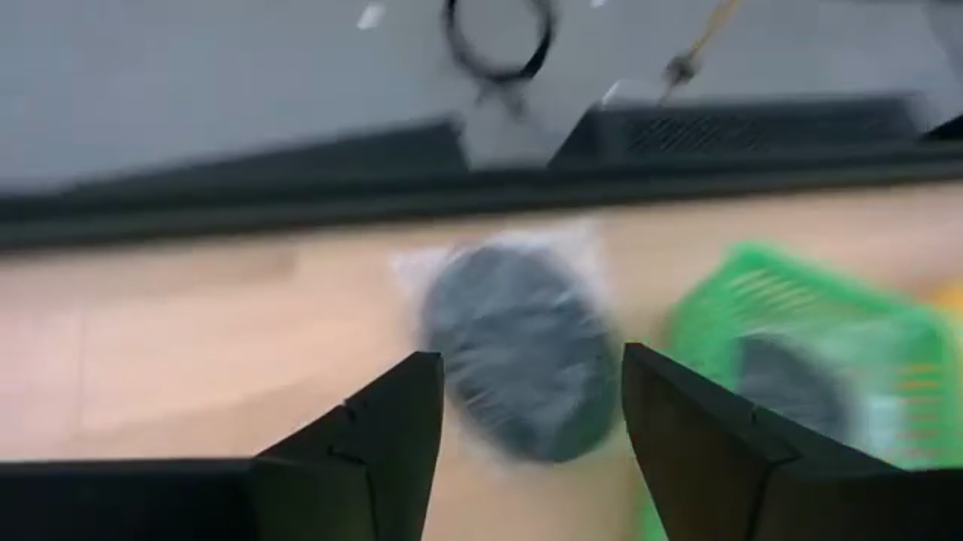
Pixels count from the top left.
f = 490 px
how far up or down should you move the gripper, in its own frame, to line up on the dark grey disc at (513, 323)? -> 1.6 inches down
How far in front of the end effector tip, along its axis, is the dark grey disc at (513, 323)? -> 4.1 inches
